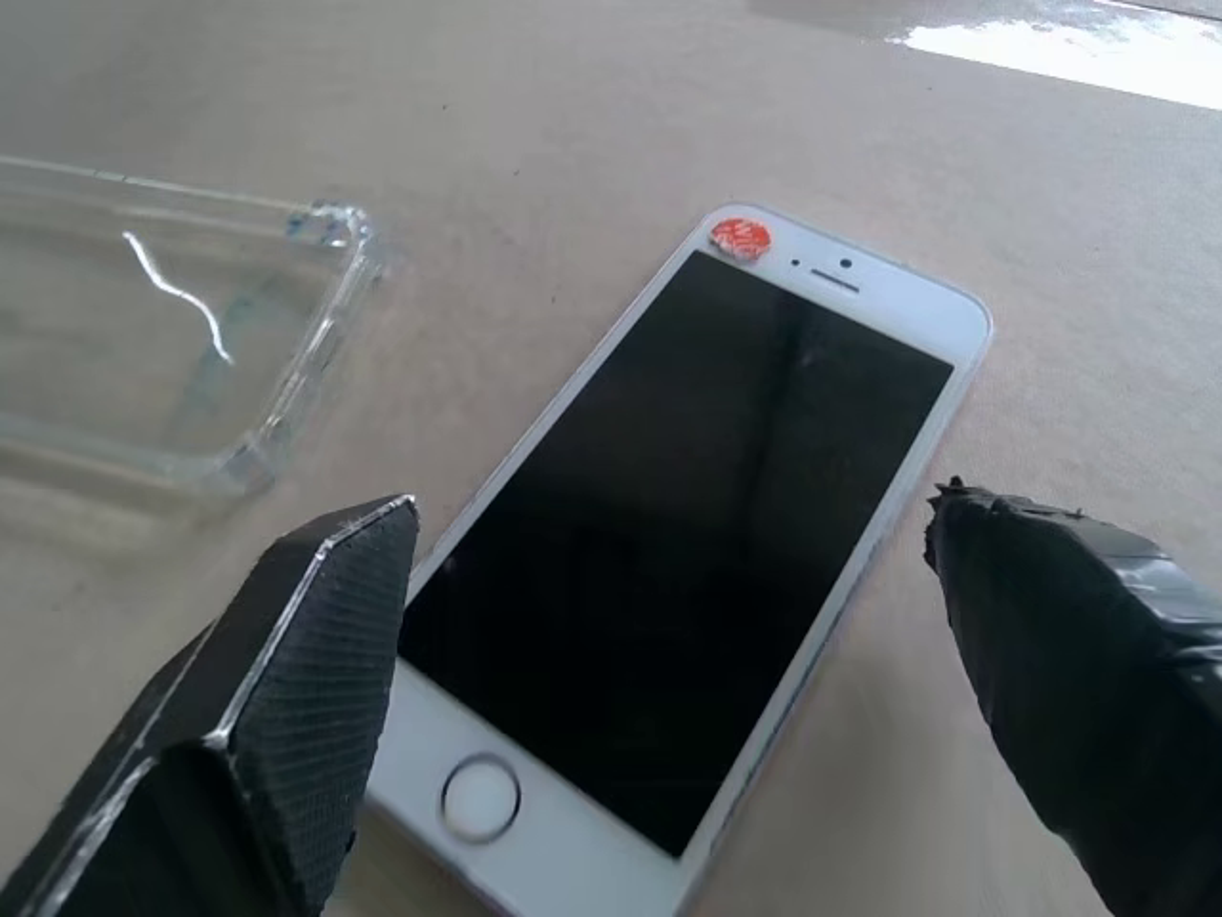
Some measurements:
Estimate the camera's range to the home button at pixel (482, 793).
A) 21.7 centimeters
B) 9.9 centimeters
B
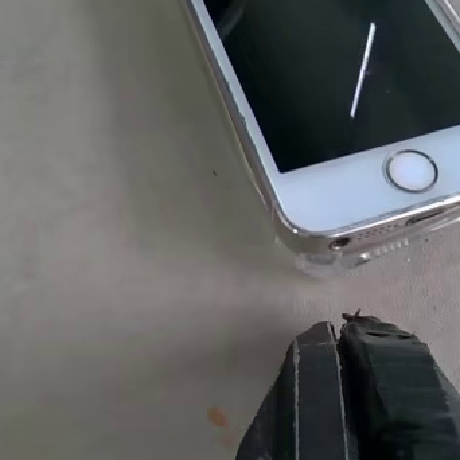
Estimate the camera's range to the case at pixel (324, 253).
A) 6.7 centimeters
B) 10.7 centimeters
B
